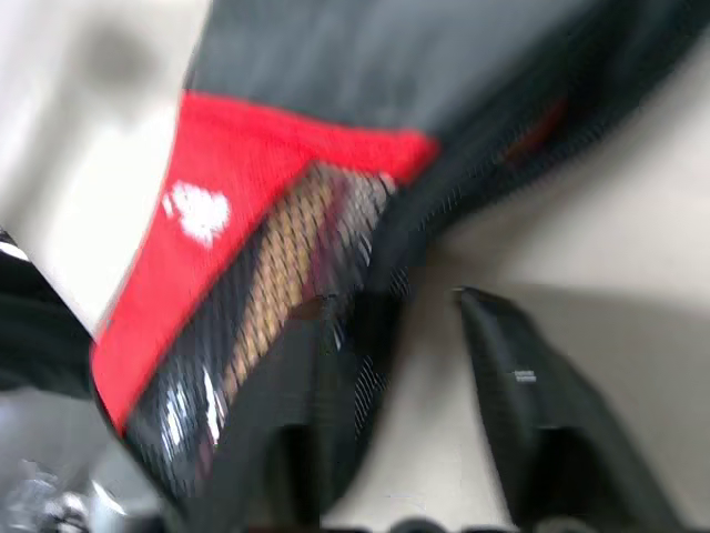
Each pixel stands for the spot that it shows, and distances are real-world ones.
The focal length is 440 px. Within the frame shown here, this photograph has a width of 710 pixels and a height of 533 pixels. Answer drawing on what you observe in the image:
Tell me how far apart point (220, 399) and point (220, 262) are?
0.039 m

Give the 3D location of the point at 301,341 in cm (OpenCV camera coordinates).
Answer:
(-0.9, 1.3, 7.8)

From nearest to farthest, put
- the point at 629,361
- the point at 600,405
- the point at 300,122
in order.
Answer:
the point at 600,405
the point at 629,361
the point at 300,122

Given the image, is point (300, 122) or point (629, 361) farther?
point (300, 122)

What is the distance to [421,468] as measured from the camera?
111 mm

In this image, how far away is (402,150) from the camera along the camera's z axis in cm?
11.3

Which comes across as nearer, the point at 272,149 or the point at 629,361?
the point at 629,361

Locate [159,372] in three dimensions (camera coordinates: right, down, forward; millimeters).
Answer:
(-59, 33, 136)

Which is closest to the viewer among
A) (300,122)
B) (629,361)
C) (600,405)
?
(600,405)

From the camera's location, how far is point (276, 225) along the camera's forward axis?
0.393ft

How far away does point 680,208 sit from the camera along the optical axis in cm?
9.5

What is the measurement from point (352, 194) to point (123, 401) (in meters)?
0.101

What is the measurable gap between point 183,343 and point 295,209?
54mm

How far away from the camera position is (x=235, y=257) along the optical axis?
12.4 cm

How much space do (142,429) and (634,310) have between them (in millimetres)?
140

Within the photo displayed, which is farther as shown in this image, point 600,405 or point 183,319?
point 183,319

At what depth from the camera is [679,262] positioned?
0.094 meters

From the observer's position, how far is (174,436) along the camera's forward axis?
0.422 ft

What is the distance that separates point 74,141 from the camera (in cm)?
26.8

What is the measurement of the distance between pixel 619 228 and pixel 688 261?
15 mm

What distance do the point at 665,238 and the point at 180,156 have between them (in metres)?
0.146

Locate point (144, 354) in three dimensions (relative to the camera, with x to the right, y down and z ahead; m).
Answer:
(-0.067, 0.029, 0.142)

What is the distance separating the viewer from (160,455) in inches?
5.13
